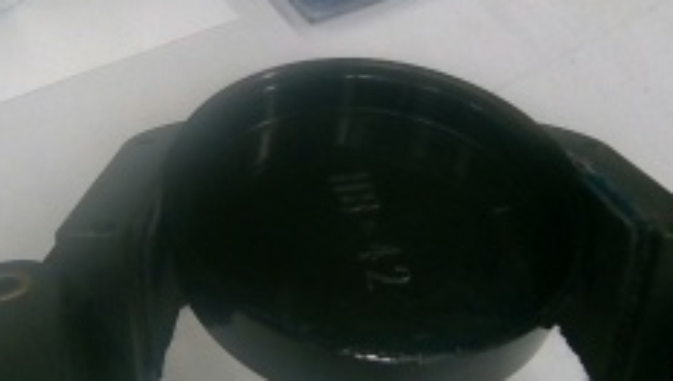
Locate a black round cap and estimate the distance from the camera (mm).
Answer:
[368,226], 85 mm

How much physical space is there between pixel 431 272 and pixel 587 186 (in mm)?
22

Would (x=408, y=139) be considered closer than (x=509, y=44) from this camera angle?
Yes

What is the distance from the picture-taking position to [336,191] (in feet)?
0.29

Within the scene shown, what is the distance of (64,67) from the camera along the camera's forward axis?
18.4 cm

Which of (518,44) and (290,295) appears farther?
(518,44)

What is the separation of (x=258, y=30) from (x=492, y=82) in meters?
0.09

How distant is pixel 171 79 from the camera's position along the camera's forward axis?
7.58 inches

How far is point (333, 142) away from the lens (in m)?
0.09

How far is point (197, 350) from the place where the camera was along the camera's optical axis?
0.492ft

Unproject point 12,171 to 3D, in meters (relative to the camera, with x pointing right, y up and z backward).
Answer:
(-0.085, 0.005, -0.161)

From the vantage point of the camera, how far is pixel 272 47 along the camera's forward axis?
211 mm

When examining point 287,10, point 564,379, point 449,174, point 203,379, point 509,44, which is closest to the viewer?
point 449,174

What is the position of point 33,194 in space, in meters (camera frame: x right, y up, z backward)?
(-0.079, -0.001, -0.159)

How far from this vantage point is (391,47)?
0.745ft

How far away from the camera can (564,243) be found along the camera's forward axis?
3.11 inches

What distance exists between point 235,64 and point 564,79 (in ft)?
0.42
